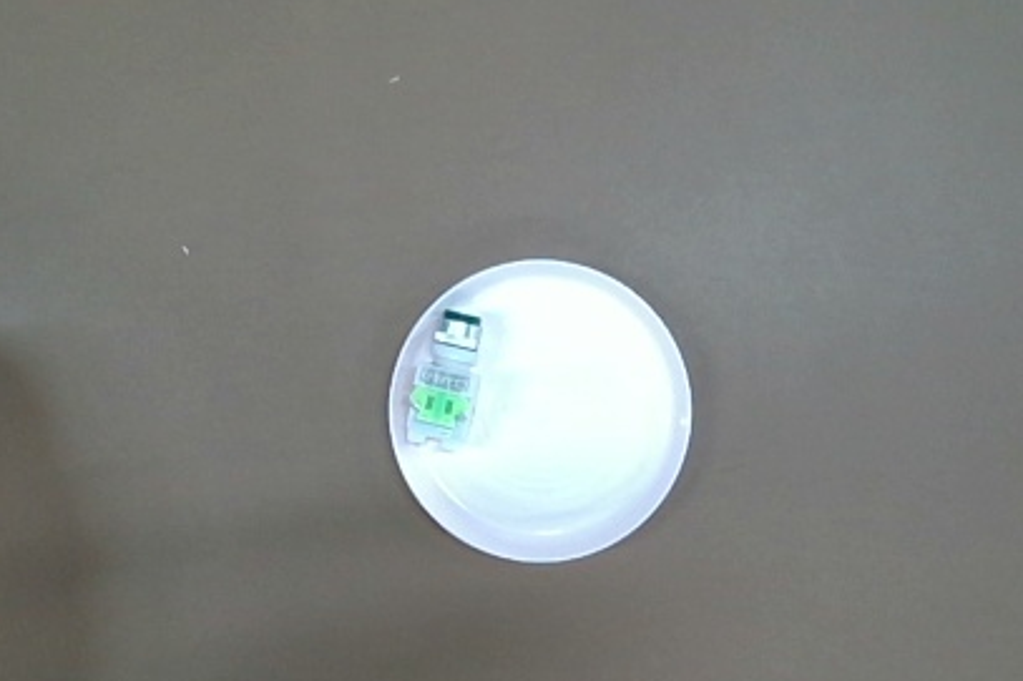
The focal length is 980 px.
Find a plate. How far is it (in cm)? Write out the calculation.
Pixel: (569, 400)
Edges: (540, 260), (540, 561)
Size in the image = 561 - 260 = 301 px
Real size ~ 18.5 cm
Distance = focal length * real size / size in the image = 980 * 18.5 / 301 = 60.2 cm
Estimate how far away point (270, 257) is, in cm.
60.0
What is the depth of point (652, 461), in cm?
60.3
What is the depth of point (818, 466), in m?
0.606
